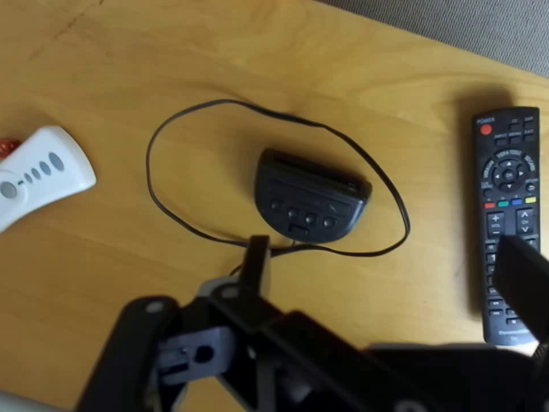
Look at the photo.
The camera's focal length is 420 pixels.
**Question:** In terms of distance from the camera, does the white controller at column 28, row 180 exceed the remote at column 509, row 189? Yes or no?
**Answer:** Yes.

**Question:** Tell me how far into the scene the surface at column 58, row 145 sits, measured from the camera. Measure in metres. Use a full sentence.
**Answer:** The distance from the camera to the surface at column 58, row 145 is 0.371 m.

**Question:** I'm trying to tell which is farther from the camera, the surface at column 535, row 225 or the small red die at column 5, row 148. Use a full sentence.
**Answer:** As for the surface at column 535, row 225 and the small red die at column 5, row 148, the farther away is the small red die at column 5, row 148.

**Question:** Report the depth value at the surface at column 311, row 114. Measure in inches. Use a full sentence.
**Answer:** The surface at column 311, row 114 has a depth from the camera of 14.0 in.

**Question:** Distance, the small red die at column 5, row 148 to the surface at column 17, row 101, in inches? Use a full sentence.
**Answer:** The actual distance between the small red die at column 5, row 148 and the surface at column 17, row 101 is close to 1.7 in.

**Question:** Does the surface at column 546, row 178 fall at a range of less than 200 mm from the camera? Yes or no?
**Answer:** No.

